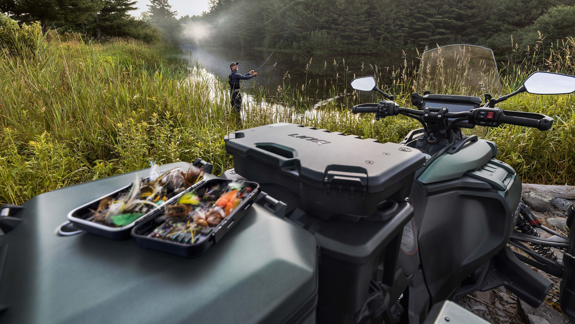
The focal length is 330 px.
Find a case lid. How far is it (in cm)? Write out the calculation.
Location: (326, 155)
Edge pixels: (224, 140), (422, 164)
Apparent size = sqrt((422 - 224)^2 + (164 - 140)^2) = 199 px
Real size ≈ 43.7 cm
Distance = focal length * real size / apparent size = 330 * 43.7 / 199 = 72.5 cm
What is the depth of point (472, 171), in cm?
104.4
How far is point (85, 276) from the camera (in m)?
0.47
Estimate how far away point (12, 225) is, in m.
0.57
